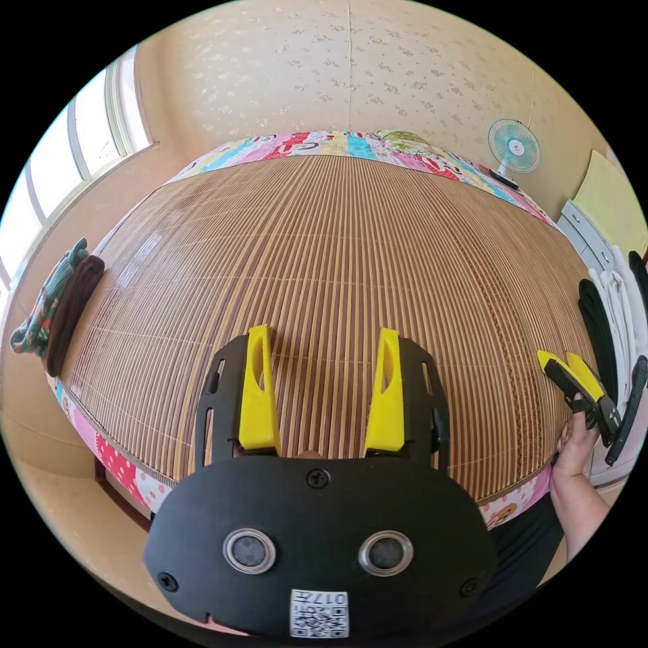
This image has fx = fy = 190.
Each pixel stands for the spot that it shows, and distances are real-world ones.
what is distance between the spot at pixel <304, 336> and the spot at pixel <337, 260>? 10.1 cm
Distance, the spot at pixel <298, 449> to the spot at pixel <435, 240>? 31.2 cm
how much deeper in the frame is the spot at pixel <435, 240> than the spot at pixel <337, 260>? 3.4 cm
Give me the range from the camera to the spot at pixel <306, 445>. 11.9 cm
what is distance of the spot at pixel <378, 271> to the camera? 20.1 cm
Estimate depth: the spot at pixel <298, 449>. 11.7 cm
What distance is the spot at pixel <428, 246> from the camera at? 23.1 cm
